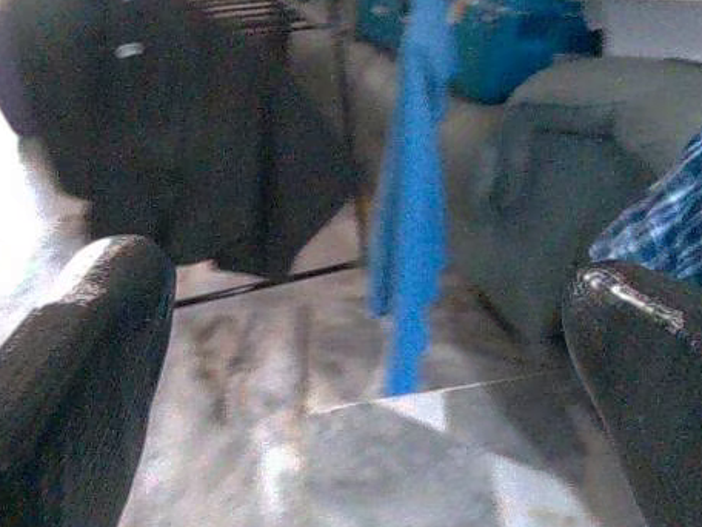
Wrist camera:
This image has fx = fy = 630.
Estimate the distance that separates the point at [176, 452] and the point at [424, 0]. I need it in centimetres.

77.2

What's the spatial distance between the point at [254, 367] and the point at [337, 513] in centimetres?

32.9

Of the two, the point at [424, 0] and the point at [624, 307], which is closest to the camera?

point at [624, 307]

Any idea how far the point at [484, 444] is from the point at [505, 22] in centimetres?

69.3

